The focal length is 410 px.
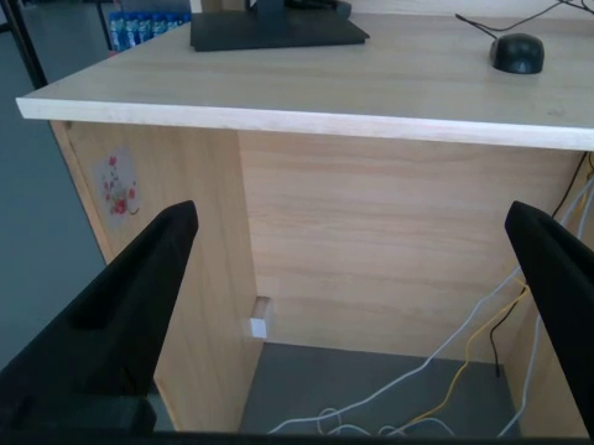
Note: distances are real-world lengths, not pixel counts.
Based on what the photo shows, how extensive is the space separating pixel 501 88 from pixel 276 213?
63.1 centimetres

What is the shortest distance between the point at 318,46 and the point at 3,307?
1.475 m

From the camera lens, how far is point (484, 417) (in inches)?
39.84

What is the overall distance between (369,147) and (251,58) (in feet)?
1.311

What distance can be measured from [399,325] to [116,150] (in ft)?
2.883

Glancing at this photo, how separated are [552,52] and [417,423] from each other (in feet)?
2.984

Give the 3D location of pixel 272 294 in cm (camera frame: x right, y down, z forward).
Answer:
(-6.8, 20.0, 111.9)

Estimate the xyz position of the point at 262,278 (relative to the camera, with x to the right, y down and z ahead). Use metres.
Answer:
(-0.092, 0.151, 1.087)

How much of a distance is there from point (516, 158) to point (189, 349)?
710 millimetres

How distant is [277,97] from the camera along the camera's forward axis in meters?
0.362

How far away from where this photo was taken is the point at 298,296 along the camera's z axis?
1104 millimetres

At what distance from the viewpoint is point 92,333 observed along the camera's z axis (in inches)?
3.27

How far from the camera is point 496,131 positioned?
1.028 feet

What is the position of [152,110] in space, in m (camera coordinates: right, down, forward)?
(-0.125, -0.097, 0.359)

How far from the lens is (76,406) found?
68 millimetres

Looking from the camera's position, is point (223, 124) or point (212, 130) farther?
point (212, 130)

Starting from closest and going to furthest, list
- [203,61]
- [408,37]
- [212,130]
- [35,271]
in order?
[203,61]
[408,37]
[212,130]
[35,271]

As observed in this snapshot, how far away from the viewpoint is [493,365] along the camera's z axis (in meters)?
1.101

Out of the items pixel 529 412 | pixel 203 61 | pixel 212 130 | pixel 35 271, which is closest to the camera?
pixel 203 61

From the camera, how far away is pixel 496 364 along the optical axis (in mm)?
1106

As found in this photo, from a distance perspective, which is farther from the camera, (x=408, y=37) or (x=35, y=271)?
(x=35, y=271)

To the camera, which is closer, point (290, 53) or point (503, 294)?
point (290, 53)

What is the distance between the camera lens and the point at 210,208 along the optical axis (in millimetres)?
747
